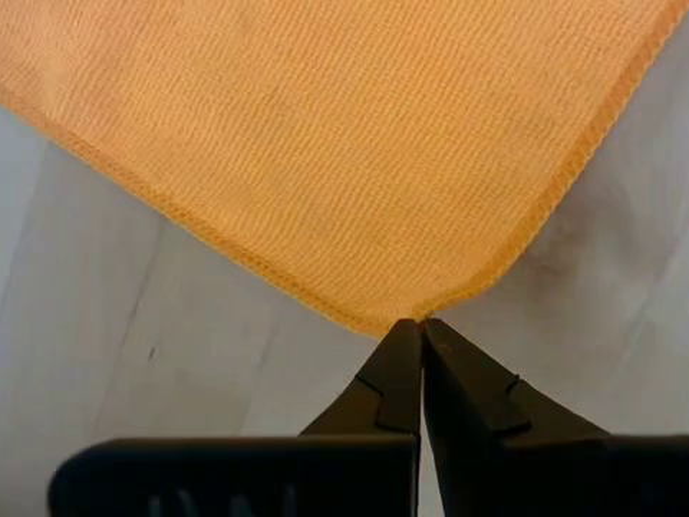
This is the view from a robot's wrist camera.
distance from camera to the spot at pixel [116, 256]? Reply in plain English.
The camera is 152 mm from the spot at pixel [116, 256].
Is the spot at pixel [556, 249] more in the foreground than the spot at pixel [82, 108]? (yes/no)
yes
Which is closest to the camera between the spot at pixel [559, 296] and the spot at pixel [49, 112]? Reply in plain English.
The spot at pixel [559, 296], I think.
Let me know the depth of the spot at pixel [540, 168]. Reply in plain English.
That's 118 mm.
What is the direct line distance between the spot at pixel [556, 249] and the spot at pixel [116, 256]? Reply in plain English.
Around 134 mm, point to point.
